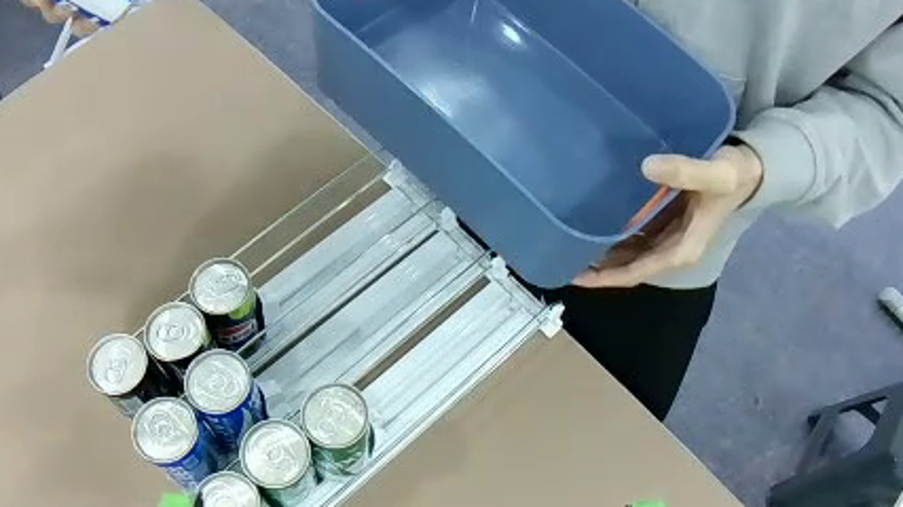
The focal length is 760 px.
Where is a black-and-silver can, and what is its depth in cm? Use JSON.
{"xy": [339, 427], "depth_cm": 55.5}
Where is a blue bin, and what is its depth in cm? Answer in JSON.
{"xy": [493, 64], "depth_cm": 60.6}
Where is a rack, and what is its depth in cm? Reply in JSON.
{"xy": [390, 305], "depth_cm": 74.2}
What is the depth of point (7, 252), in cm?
76.2
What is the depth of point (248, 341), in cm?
66.5
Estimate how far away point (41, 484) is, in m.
0.662
